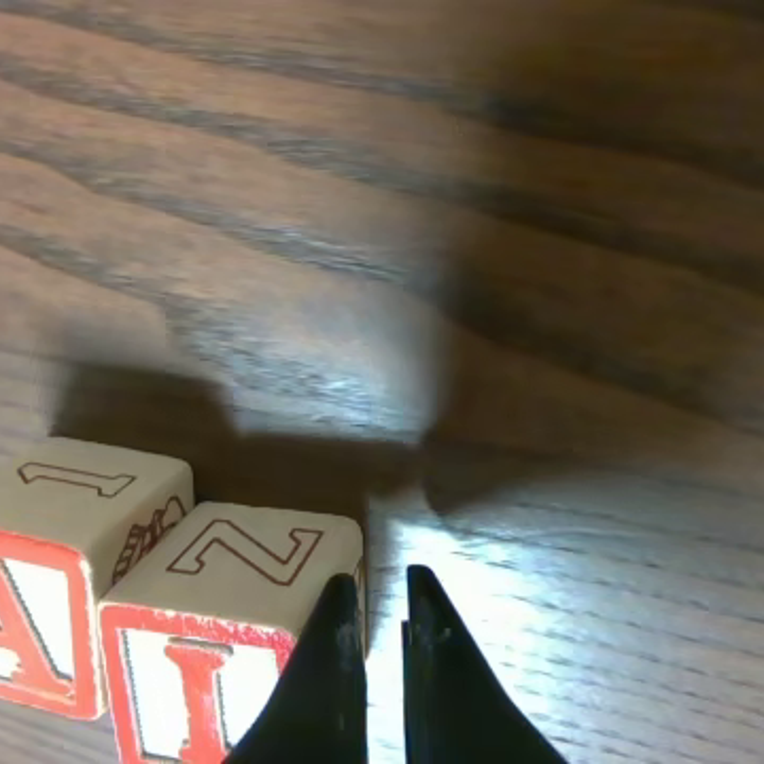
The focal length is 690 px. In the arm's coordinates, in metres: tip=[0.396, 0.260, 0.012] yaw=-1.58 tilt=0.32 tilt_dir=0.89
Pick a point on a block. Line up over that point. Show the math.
Block: at (37, 537)
Where the gripper would land: (391, 564)
Offset right in the picture ≈ -0.044 m
Offset up in the picture ≈ 0.013 m
Picture right, in the arm's axes = (cos(yaw), sin(yaw)) = (cos(-1.58), sin(-1.58)) = (-0.009, -1.000)
Picture up, in the arm's axes = (-sin(yaw), cos(yaw)) = (1.000, -0.009)
Move = offset right * picture right + offset up * picture up = -0.044 * (-0.009, -1.000) + 0.013 * (1.000, -0.009) = (0.013, 0.044) m
New position = tip + move = (0.396, 0.260) + (0.013, 0.044) = (0.409, 0.304) m
Length of the move = sqrt(0.013^2 + 0.044^2) = 0.046 m
Lined up before moving (within 0.02 m)? 0.046 >= 0.02, so no
